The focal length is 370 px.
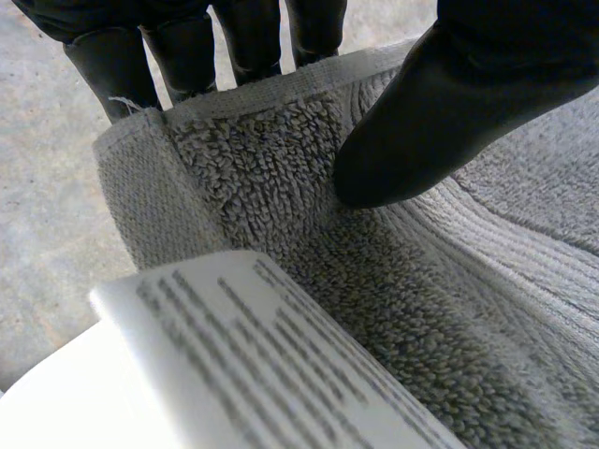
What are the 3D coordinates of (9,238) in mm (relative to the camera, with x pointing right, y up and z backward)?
(-401, -16, -502)

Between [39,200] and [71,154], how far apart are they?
0.078 m

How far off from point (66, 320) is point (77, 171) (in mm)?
221

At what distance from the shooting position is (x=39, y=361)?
530mm

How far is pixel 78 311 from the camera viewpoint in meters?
0.545

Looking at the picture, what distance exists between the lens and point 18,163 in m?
0.497

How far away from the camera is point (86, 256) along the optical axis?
1.779 feet

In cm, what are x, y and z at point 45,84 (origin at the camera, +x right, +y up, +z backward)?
(-35.0, 19.7, -50.0)

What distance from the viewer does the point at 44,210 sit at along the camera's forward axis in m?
0.515

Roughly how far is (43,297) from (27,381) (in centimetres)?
11.1

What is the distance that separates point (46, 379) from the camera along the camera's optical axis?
44.7cm

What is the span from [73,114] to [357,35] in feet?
1.661

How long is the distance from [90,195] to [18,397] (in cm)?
27.3

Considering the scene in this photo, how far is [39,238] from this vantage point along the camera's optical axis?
0.516m

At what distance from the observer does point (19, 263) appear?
1.672ft

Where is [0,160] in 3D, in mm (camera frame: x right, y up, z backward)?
(-403, 90, -490)

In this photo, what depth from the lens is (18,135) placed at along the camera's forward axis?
49.4 centimetres

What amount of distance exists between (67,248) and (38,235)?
4.0 centimetres
